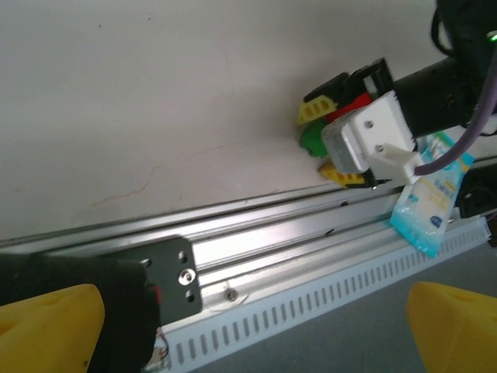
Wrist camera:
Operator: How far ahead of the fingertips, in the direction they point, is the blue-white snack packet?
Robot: The axial distance from the jaws to the blue-white snack packet is 29.3 cm.
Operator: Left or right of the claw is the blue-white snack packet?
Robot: Relative to the gripper, the blue-white snack packet is on the right.
